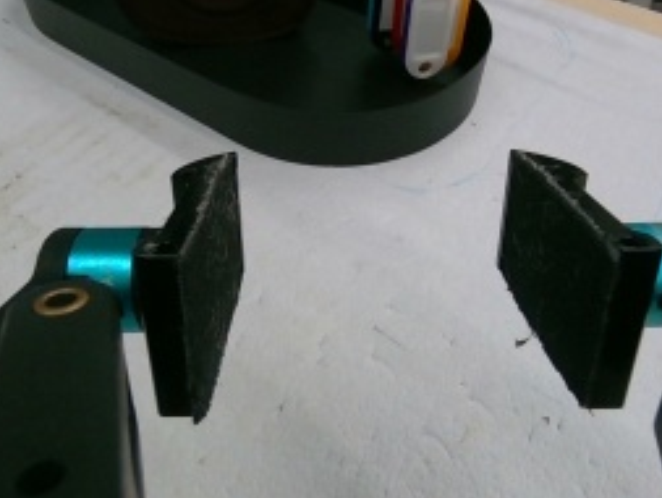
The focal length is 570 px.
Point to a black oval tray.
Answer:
(323, 111)

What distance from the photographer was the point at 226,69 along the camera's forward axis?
0.984 ft

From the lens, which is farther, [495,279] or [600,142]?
[600,142]

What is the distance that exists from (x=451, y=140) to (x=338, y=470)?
6.32 inches

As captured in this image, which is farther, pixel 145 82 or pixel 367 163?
pixel 145 82

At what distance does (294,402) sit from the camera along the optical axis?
183mm

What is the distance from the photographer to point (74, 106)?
0.278 meters

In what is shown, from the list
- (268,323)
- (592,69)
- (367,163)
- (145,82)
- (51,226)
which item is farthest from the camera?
(592,69)

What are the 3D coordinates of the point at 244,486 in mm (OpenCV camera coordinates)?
(-25, 68, 167)

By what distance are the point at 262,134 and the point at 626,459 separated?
0.180m

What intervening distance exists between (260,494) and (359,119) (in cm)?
14.4

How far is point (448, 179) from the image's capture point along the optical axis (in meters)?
0.249

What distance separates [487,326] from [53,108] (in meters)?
0.228

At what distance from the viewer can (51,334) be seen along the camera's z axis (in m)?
0.066

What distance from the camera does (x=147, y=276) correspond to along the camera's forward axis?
7.7 cm

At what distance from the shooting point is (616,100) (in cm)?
28.9

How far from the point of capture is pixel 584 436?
17.8 centimetres

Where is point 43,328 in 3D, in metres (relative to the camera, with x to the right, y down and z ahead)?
(-0.034, 0.009, 0.066)
